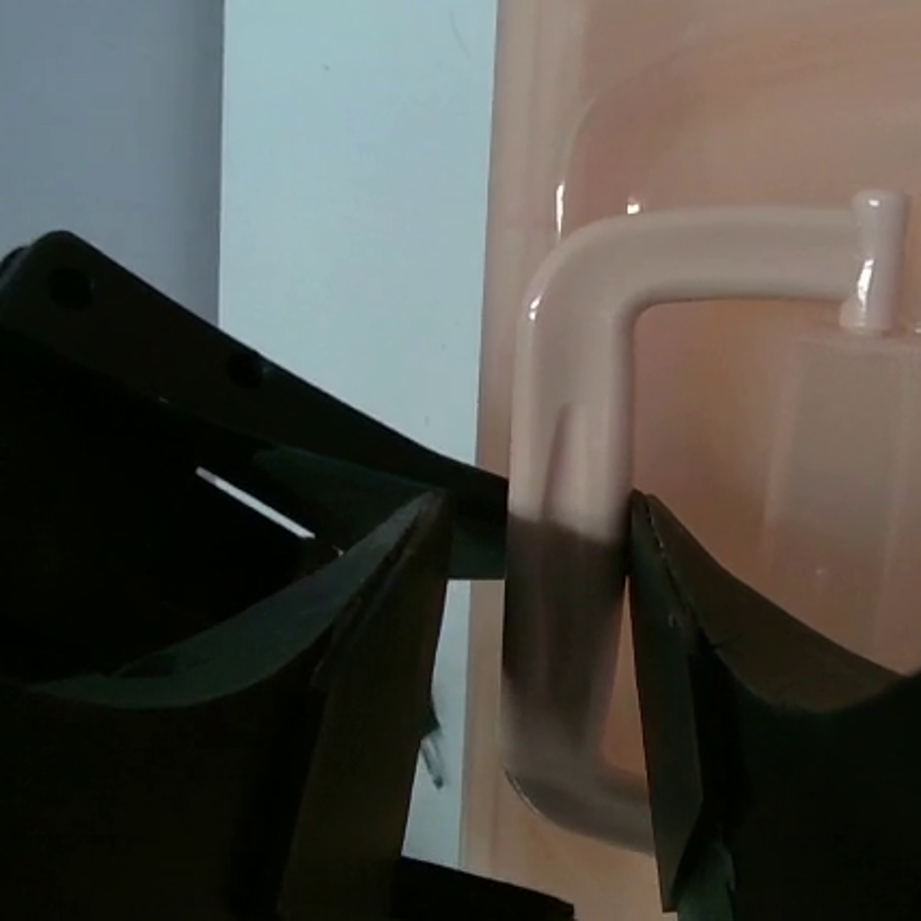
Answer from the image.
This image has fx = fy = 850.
the white handle at pixel (725, 264) less than 5 inches from the end effector fingertips
(Y/N)
Y
